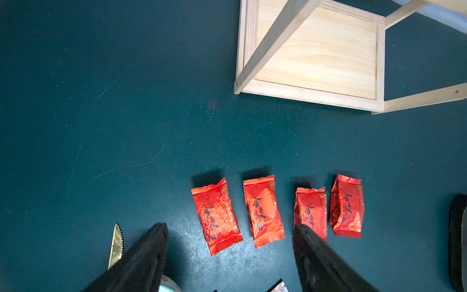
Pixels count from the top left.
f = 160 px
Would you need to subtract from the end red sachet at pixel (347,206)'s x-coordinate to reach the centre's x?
yes
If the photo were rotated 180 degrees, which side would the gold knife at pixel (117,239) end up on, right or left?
right
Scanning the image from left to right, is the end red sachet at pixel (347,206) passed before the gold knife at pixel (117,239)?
no
